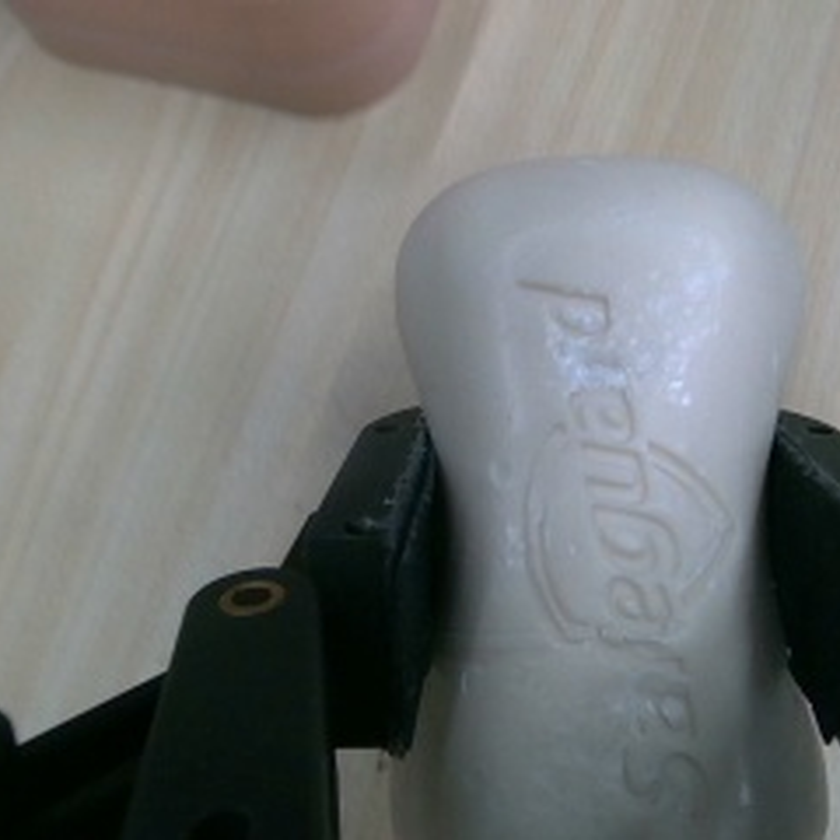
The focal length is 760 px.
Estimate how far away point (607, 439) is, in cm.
7.3
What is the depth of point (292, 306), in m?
0.14
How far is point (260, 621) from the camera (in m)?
0.06
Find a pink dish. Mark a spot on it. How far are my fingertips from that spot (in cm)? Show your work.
Where the fingertips would meet: at (593, 470), depth ~ 11.4 cm
Pink dish: at (222, 47), depth ~ 13.5 cm
Forward = object depth - fingertip depth = 13.5 - 11.4 = 2.1 cm
Right of the fingertips ~ -6.5 cm
Down from the fingertips ~ -7.4 cm
Total distance = sqrt(forward**2 + right**2 + down**2) = sqrt(2.1**2 + (-6.5)**2 + (-7.4)**2) = 10.1 cm
